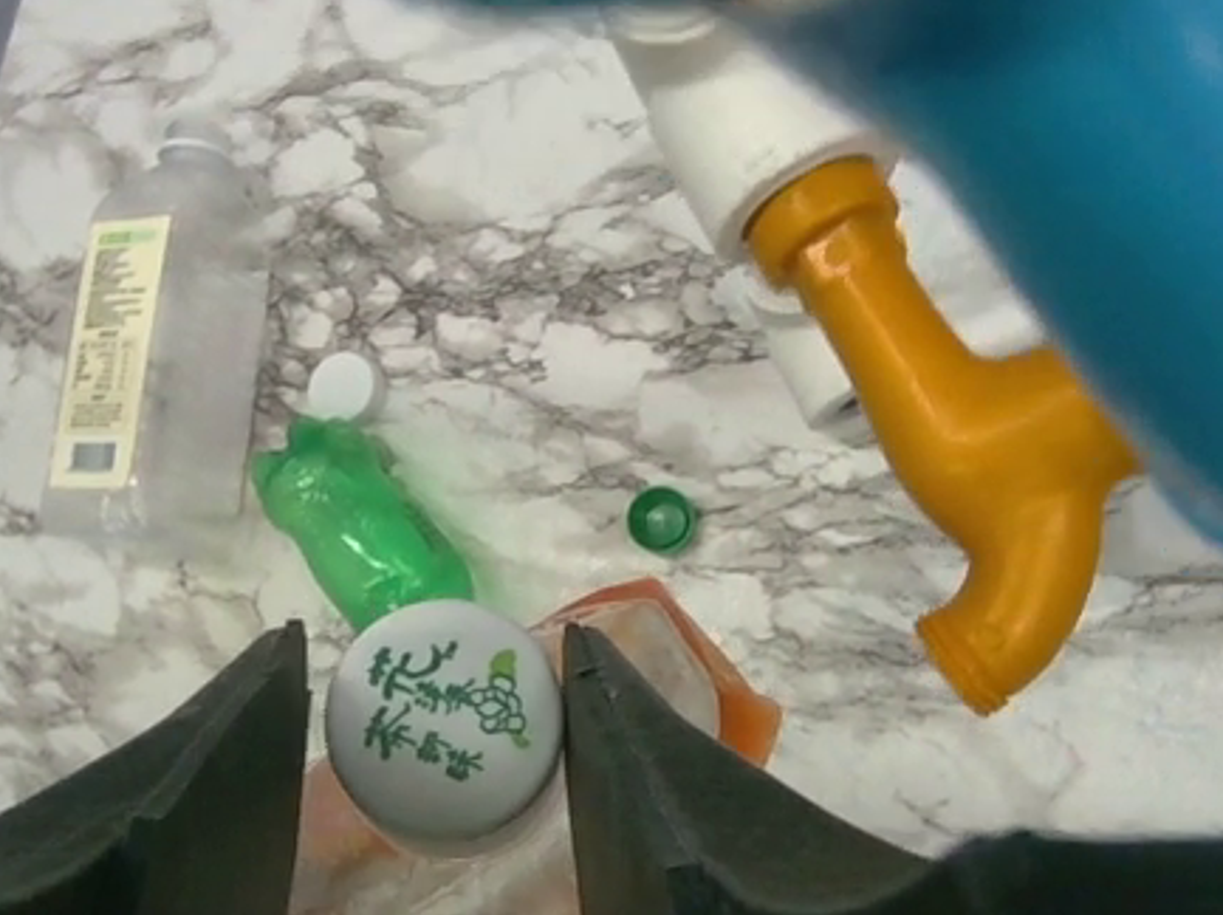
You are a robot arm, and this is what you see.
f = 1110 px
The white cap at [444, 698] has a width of 2.9 cm.
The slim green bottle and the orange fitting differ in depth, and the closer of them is the orange fitting.
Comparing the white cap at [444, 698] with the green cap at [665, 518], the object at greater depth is the green cap.
